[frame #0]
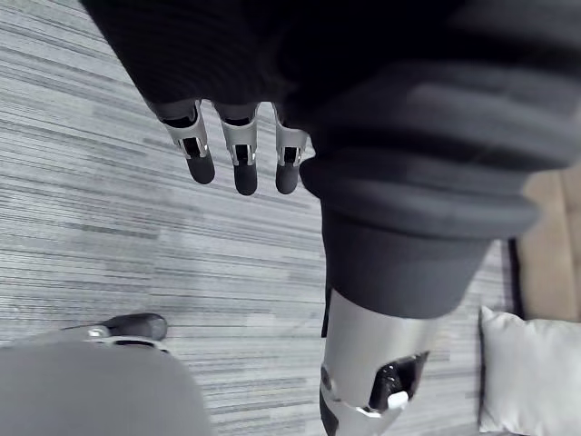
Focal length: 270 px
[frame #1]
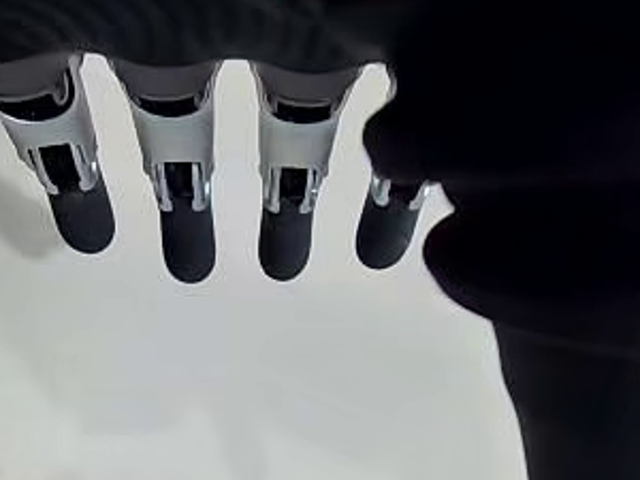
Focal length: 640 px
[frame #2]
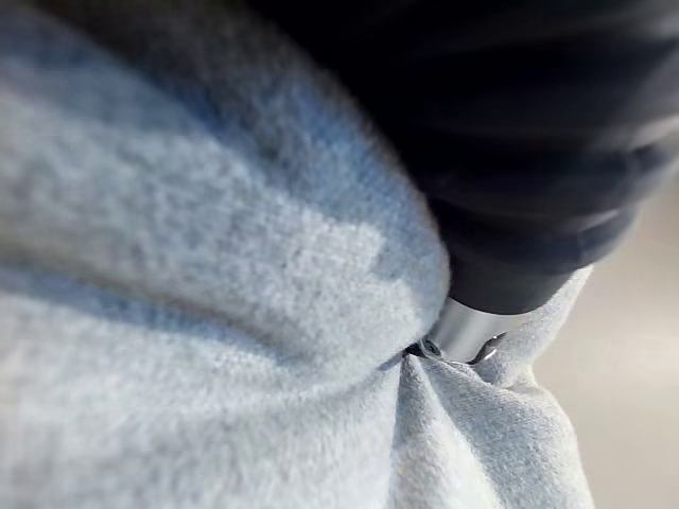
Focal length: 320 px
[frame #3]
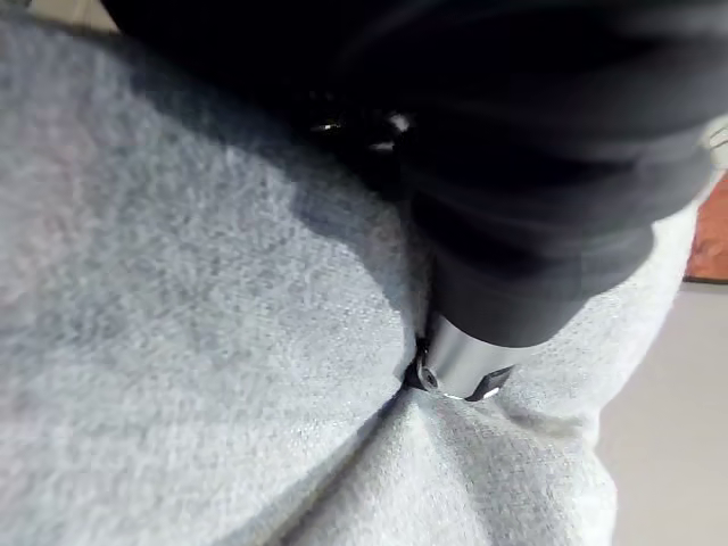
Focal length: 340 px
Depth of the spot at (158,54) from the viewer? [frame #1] 9.1 cm
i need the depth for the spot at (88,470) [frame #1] 21.2 cm
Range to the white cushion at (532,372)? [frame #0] 86.6 cm
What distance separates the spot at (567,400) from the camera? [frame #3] 10.2 cm
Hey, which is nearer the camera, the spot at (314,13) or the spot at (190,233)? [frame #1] the spot at (314,13)
